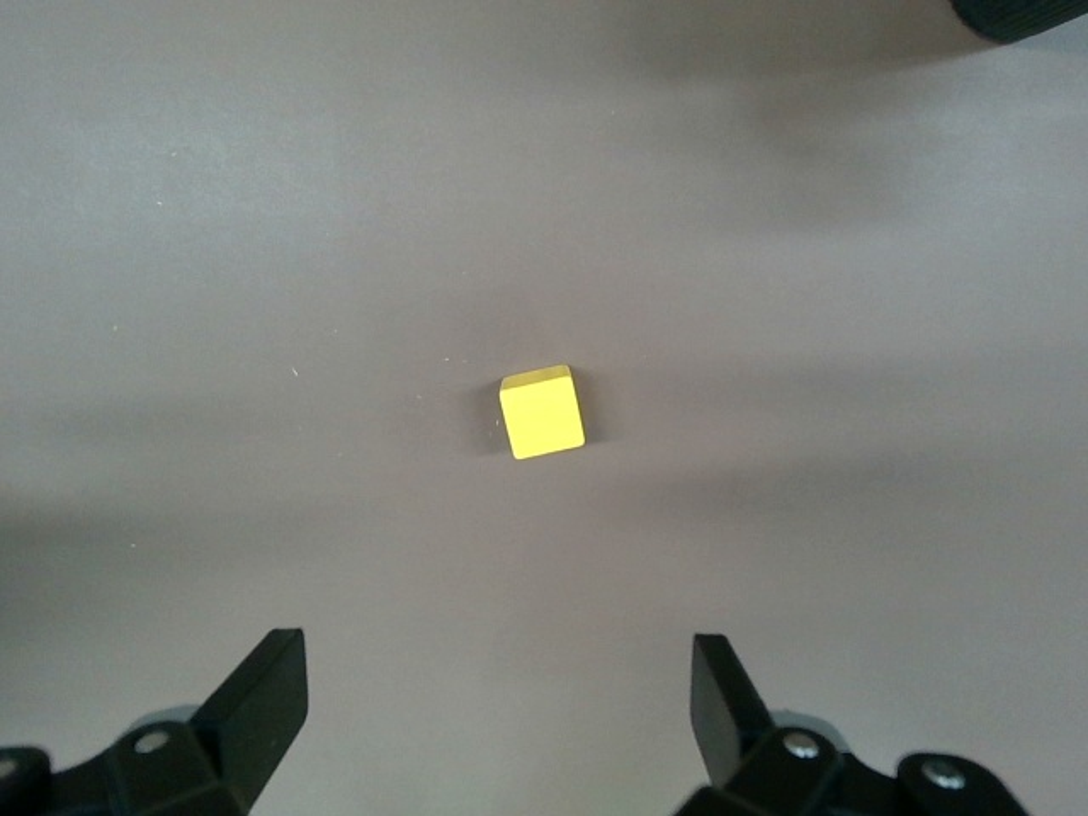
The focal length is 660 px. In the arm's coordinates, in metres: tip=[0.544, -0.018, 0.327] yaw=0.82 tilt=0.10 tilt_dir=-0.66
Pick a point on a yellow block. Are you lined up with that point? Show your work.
Yellow block: pixel (538, 398)
Going straight down, the gripper lands at: (523, 411)
Error right in the picture ~ 0.010 m
Error up in the picture ~ 0.009 m
Picture right, in the arm's axes = (cos(yaw), sin(yaw)) = (cos(0.82), sin(0.82)) = (0.682, 0.731)
Picture up, in the arm's axes = (-sin(yaw), cos(yaw)) = (-0.731, 0.682)
Move = error right * picture right + error up * picture up = 0.010 * (0.682, 0.731) + 0.009 * (-0.731, 0.682) = (0.000, 0.013) m
New position = tip + move = (0.544, -0.018) + (0.000, 0.013) = (0.544, -0.005) m
Length of the move = sqrt(0.000**2 + 0.013**2) = 0.013 m
Lined up (within 0.02 m)? 0.013 < 0.02, so yes
